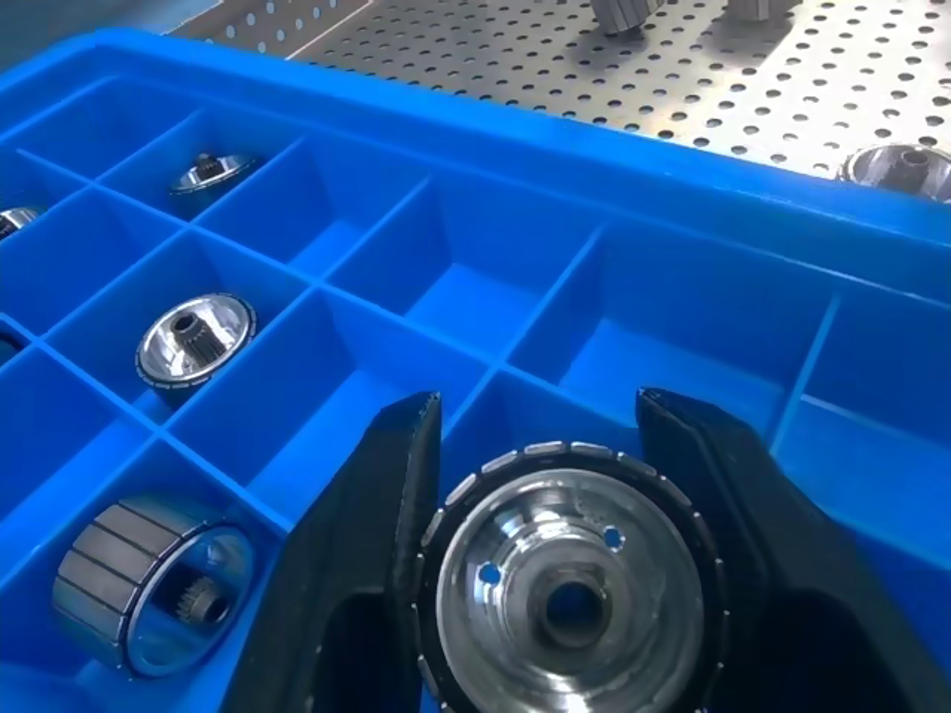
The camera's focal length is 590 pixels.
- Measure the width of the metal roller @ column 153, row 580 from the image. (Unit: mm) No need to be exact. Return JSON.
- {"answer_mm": 37}
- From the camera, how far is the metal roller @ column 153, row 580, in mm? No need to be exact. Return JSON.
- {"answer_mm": 117}
